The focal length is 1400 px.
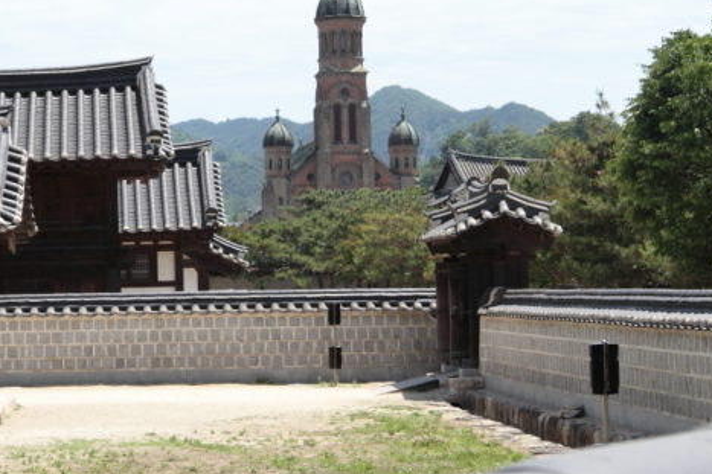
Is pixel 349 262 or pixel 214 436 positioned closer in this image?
pixel 214 436

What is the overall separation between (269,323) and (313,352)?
3.07 ft

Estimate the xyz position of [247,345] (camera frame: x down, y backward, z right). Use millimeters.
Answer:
(1920, -24820, -1916)

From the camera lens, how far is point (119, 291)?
26.2m

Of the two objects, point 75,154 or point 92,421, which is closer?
point 92,421

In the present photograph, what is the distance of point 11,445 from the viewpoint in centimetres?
1450

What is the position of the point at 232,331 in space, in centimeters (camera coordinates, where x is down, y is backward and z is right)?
(168, -2480, -219)

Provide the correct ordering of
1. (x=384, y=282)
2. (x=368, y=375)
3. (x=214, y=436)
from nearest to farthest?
(x=214, y=436)
(x=368, y=375)
(x=384, y=282)

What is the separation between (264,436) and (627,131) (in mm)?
18642

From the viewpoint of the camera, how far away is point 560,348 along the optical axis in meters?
16.2

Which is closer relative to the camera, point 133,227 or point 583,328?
point 583,328

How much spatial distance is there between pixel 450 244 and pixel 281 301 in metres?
4.74

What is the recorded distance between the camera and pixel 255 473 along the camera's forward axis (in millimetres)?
11801

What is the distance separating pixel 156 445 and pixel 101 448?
0.57 meters

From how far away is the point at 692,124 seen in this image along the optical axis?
29.7 m

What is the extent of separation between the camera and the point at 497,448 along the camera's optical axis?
46.3ft

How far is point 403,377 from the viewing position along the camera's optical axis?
24.9 meters

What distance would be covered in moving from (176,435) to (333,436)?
1798 mm

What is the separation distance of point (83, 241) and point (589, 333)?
14.2 m

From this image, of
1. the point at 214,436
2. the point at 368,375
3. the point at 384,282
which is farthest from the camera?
the point at 384,282

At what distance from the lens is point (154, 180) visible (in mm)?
31590

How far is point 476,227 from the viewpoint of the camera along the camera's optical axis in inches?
802

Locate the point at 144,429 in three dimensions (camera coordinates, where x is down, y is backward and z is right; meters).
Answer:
(2.25, -16.30, -2.48)
